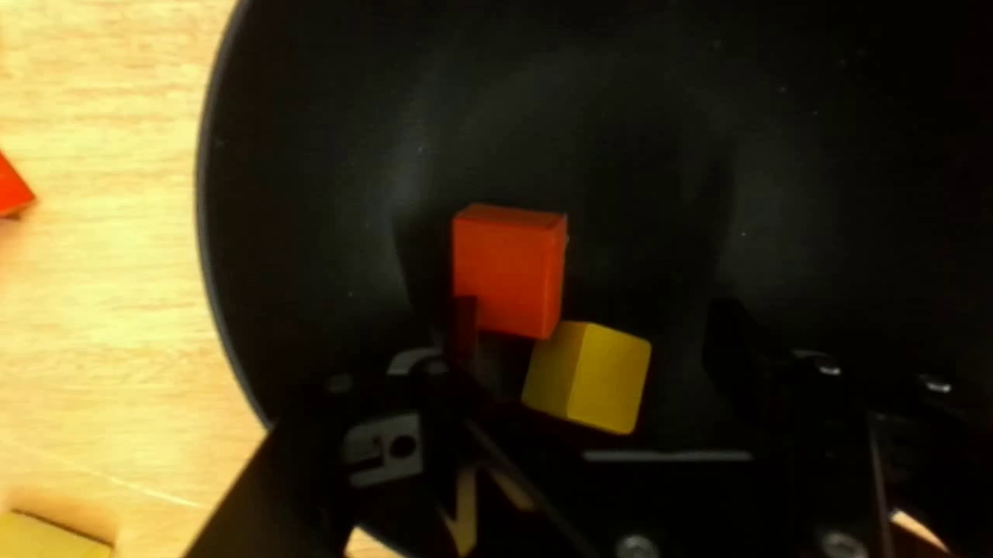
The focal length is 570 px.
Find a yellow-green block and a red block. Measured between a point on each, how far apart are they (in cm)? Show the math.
Yellow-green block: pixel (587, 370), depth ≈ 15.0 cm
Red block: pixel (508, 241), depth ≈ 14.6 cm
Offset in the image plane ≈ 4.0 cm
Depth offset = 15.0 - 14.6 = 0.4 cm
Straight-line distance = sqrt(offset in the image plane^2 + depth offset^2) = sqrt(4.0^2 + 0.4^2) = 4.0 cm
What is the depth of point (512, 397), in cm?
17.4
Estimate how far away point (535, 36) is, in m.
0.155
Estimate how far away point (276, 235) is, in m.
0.126
